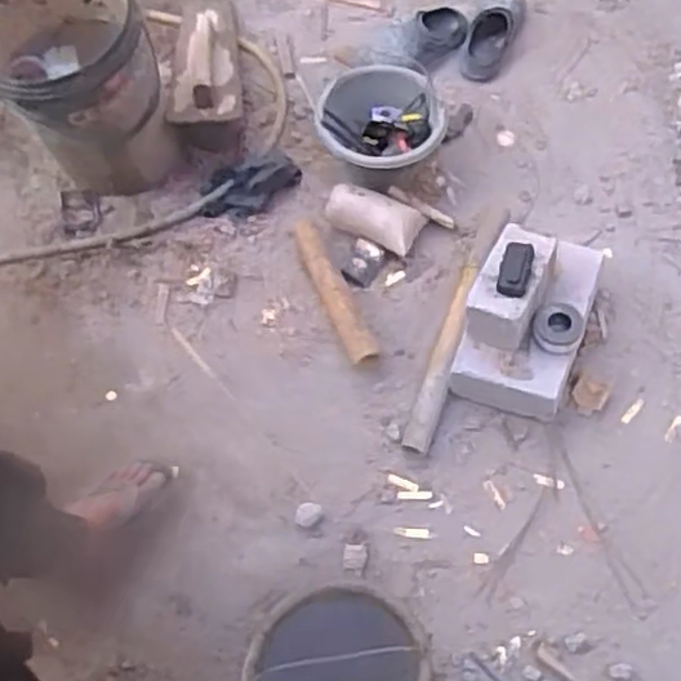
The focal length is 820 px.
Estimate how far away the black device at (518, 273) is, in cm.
139.3
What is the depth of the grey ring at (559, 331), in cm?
142.4
